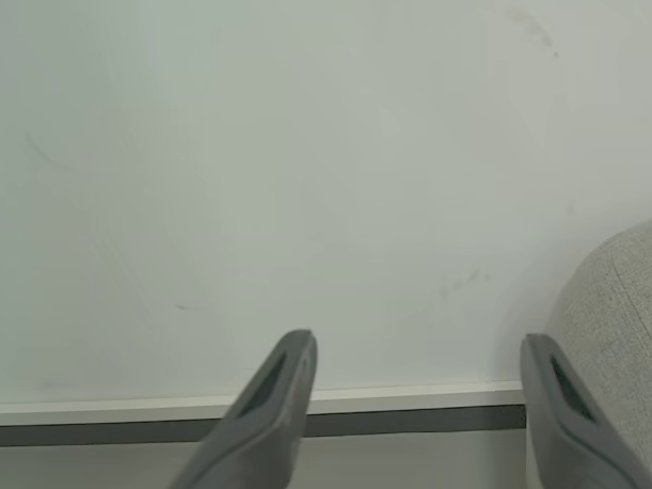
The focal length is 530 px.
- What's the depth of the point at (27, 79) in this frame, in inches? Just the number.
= 19.0
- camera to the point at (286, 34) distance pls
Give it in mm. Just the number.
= 427
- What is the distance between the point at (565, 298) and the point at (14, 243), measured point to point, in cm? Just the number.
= 51.1
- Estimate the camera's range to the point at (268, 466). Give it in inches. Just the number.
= 3.3
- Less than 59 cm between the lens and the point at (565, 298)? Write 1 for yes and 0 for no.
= 1
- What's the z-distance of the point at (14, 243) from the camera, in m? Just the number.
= 0.562
